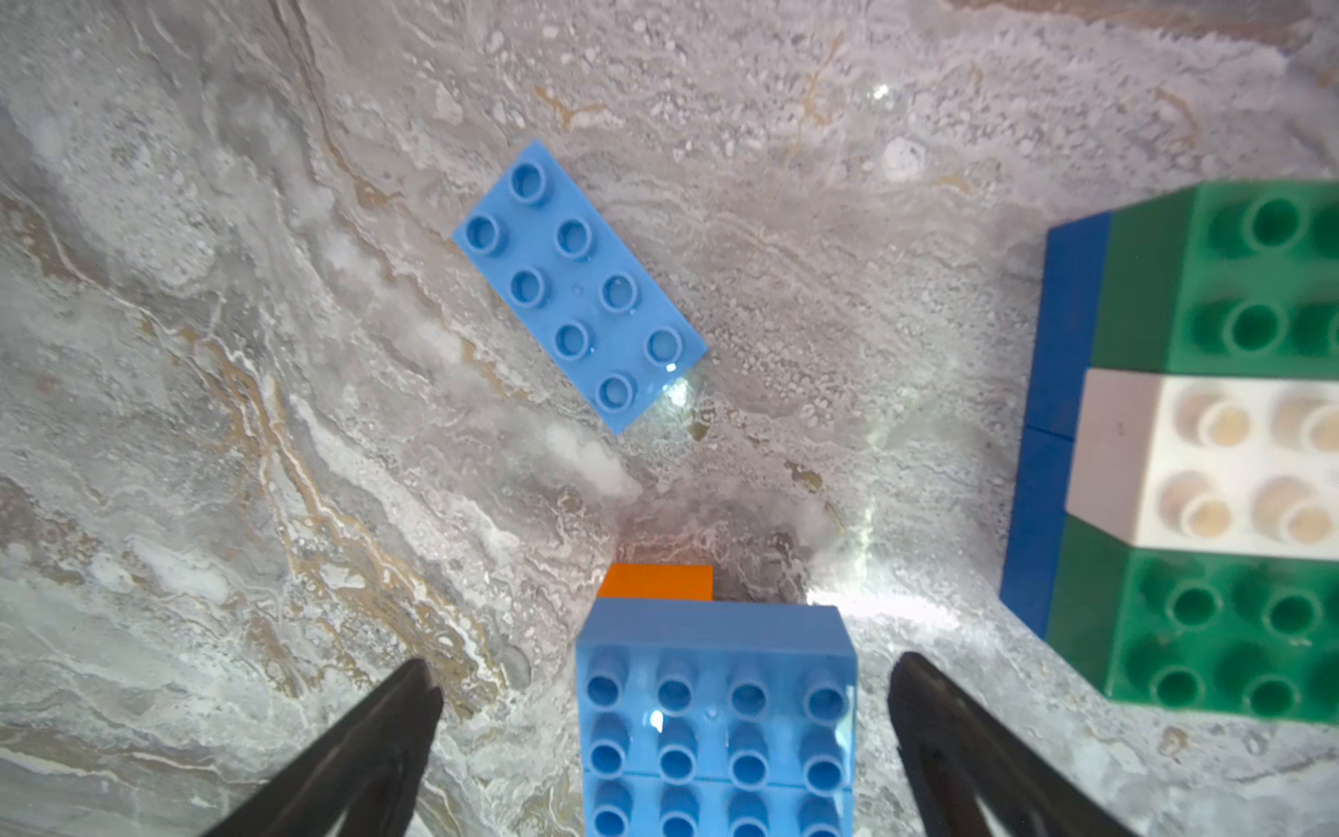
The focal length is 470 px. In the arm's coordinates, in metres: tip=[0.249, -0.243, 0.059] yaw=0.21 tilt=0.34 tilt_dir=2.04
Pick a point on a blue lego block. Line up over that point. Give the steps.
Blue lego block: at (713, 723)
Where the gripper would land: (669, 644)
Gap right in the picture ≈ 0.010 m
Gap up in the picture ≈ -0.014 m
Picture right, in the arm's axes = (cos(yaw), sin(yaw)) = (cos(0.21), sin(0.21)) = (0.978, 0.208)
Picture up, in the arm's axes = (-sin(yaw), cos(yaw)) = (-0.208, 0.978)
Move = gap right · picture right + gap up · picture up = 0.010 · (0.978, 0.208) + (-0.014) · (-0.208, 0.978) = (0.013, -0.012) m
Target = tip + move = (0.249, -0.243) + (0.013, -0.012) = (0.262, -0.255) m
Distance to move = √(0.013² + (-0.012)²) = 0.018 m
Lined up before moving (within 0.02 m)? 0.018 < 0.02, so yes
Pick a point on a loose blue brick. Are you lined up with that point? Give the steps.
Loose blue brick: at (580, 287)
Where the gripper would land: (669, 644)
Gap right in the picture ≈ -0.023 m
Gap up in the picture ≈ 0.076 m
Picture right, in the arm's axes = (cos(yaw), sin(yaw)) = (cos(0.21), sin(0.21)) = (0.978, 0.208)
Picture up, in the arm's axes = (-sin(yaw), cos(yaw)) = (-0.208, 0.978)
Move = gap right · picture right + gap up · picture up = -0.023 · (0.978, 0.208) + 0.076 · (-0.208, 0.978) = (-0.038, 0.070) m
Target = tip + move = (0.249, -0.243) + (-0.038, 0.070) = (0.211, -0.173) m
Distance to move = √((-0.038)² + 0.070²) = 0.080 m
Lined up (within 0.02 m)? 0.080 ≥ 0.02, so no
